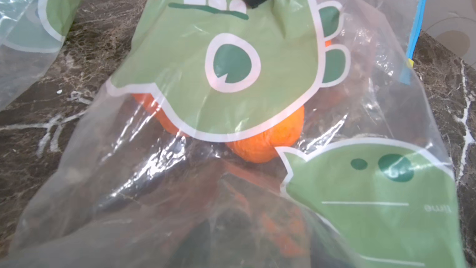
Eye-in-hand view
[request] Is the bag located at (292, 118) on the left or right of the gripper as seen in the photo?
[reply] Right.
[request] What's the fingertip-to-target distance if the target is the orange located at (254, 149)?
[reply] Roughly 5.8cm.
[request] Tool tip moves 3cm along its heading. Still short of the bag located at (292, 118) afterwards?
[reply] Yes.
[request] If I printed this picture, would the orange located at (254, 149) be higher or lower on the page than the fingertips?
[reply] Higher.
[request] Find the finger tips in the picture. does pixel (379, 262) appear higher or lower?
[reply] Lower.
